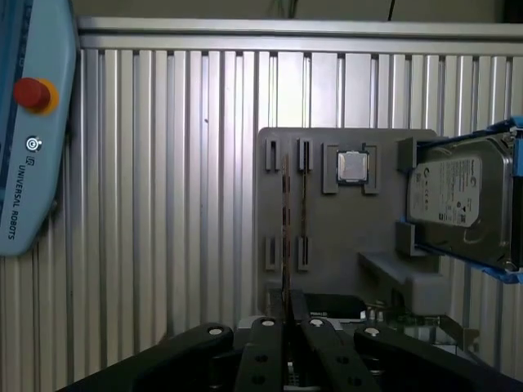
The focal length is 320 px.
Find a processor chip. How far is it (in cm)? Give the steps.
Pixel: (353, 162)
Endpoints: (352, 151), (352, 183)
Span in pixels = 183 - 151 = 32 px
Physical span ~ 3.5 cm
Depth = focal length * physical span / span in pixels = 320 * 3.5 / 32 = 35.0 cm
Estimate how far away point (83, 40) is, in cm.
36.4
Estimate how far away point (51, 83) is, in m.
0.326
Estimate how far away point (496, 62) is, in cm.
37.2
